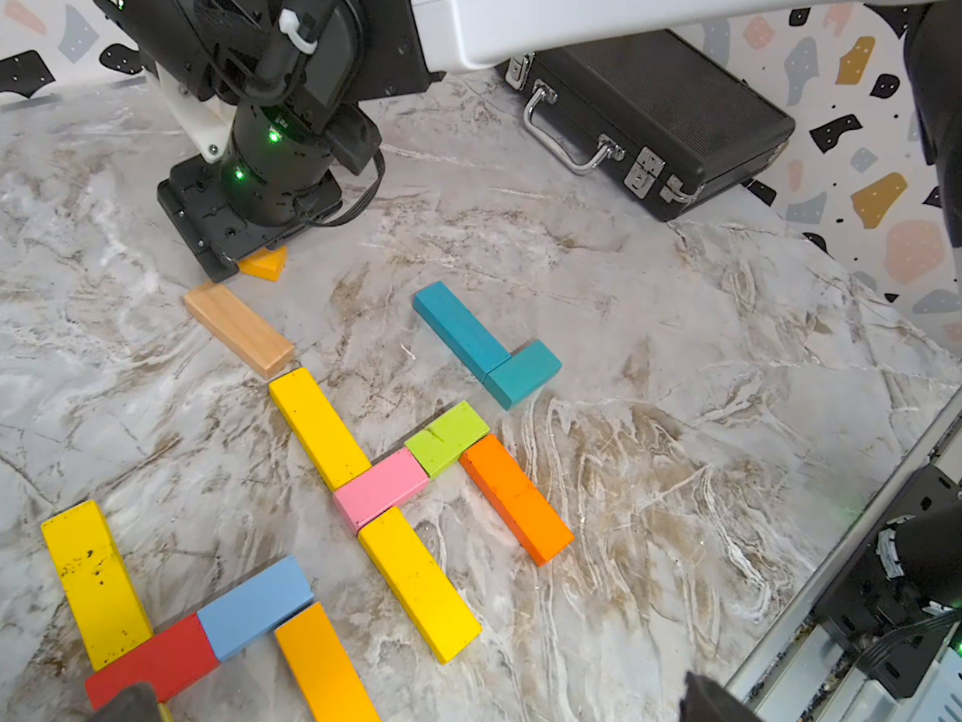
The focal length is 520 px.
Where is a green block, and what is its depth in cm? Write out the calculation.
Pixel: (461, 428)
Edge pixels: (418, 461), (477, 414)
Span in the image = sqrt((477 - 418)**2 + (461 - 414)**2) = 75 px
Real span ~ 5.6 cm
Depth = focal length * real span / span in the image = 520 * 5.6 / 75 = 38.8 cm
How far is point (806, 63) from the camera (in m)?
0.574
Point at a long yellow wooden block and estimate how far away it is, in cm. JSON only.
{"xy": [113, 622], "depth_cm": 28.4}
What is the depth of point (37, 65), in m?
0.504
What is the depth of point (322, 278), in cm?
44.6
